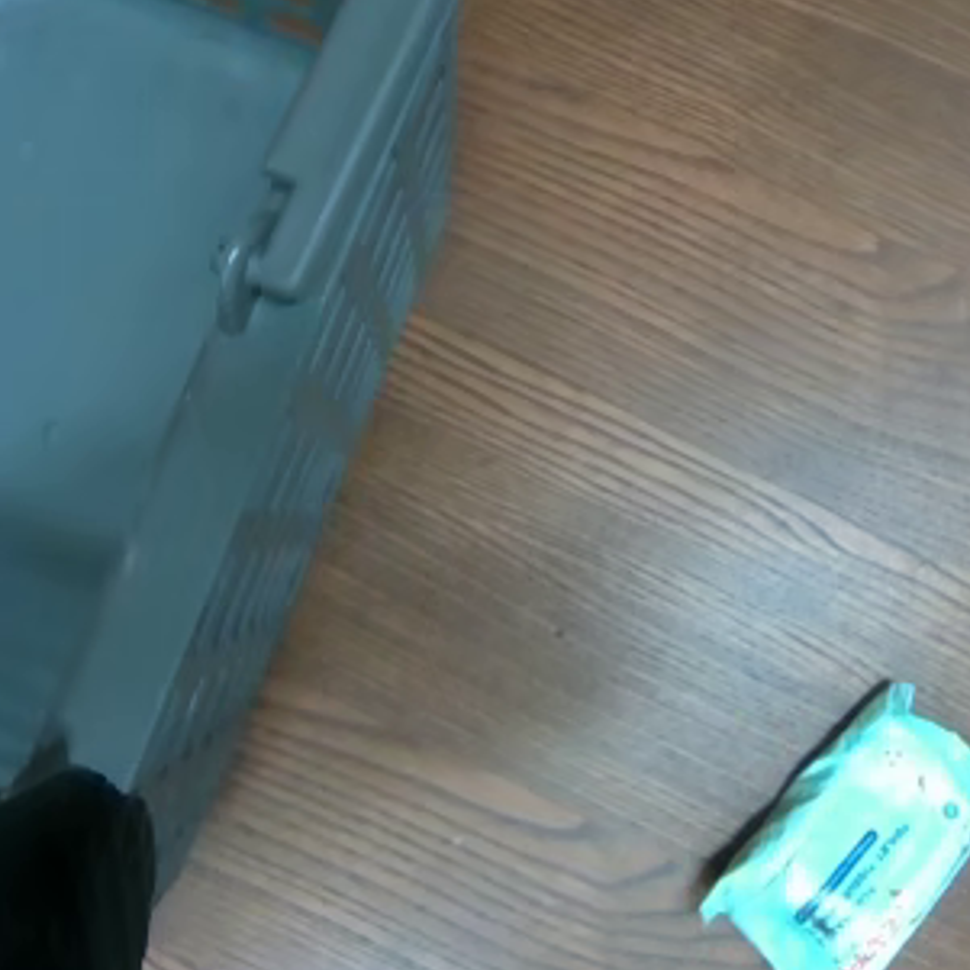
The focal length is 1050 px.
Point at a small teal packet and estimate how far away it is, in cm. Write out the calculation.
Position in the image: (884, 813)
Opposite edges: (768, 958), (961, 742)
Apparent size = √((961 − 768)² + (958 − 742)²) = 290 px
True size ≈ 11.7 cm
Distance from the camera = focal length × true size ÷ apparent size = 1050 × 11.7 ÷ 290 = 42.4 cm
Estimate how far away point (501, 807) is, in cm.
43.6
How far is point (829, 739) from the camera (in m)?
0.448
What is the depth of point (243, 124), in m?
0.447
